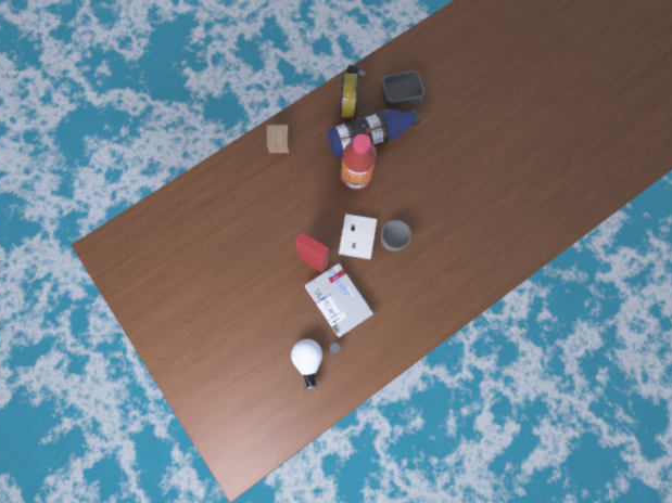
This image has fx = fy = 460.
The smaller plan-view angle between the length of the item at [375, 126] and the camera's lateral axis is 19°.
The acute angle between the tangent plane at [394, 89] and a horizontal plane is 0°.
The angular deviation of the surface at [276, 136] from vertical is 90°.
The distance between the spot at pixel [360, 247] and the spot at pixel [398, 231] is 8.7 cm.
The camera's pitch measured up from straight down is 13°.
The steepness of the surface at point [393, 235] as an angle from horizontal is 0°.
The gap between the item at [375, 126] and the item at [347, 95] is 1.0 cm.
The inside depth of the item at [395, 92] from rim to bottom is 2.2 cm.
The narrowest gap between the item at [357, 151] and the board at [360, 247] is 5.8 cm.
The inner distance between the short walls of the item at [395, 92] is 7.5 cm.
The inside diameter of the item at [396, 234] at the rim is 5.5 cm.
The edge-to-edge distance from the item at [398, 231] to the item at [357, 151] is 9.3 cm.
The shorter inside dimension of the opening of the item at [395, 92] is 5.8 cm.
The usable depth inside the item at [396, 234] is 2.7 cm.
